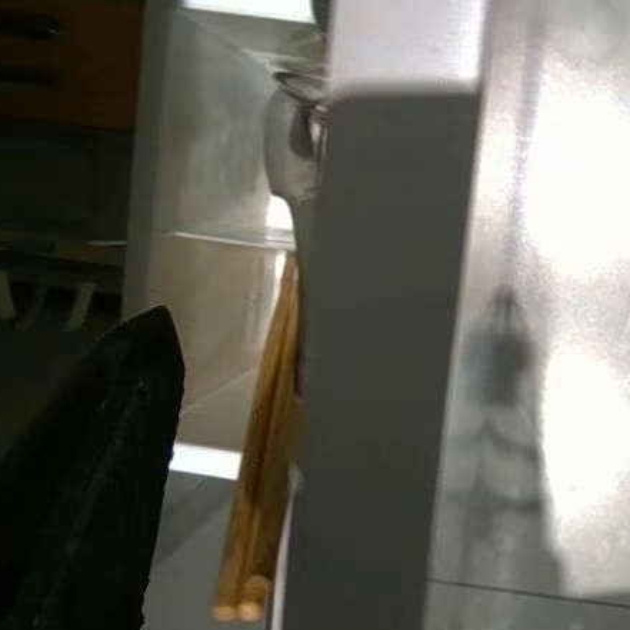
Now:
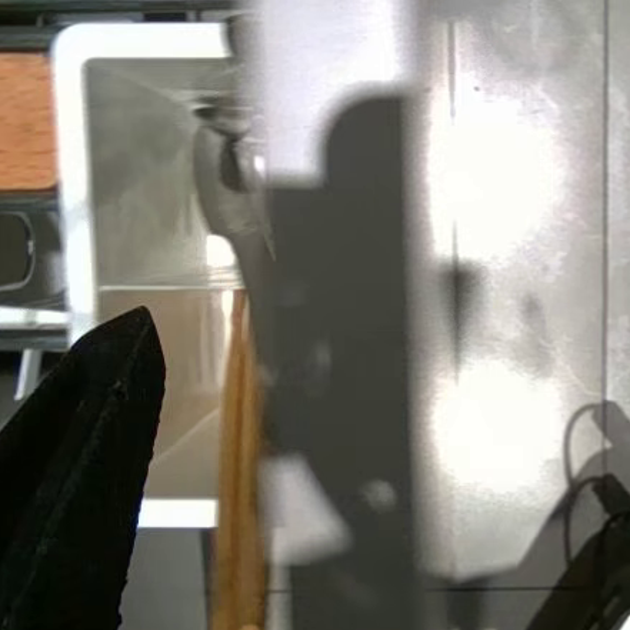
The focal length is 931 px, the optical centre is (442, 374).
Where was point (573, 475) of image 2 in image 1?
out of view
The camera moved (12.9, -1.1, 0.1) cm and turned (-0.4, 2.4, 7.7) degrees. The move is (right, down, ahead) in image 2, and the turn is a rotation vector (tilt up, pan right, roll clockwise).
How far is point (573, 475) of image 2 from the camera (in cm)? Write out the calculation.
In image 1: out of view, so can't triangulate
Depth ≈ 91.0 cm
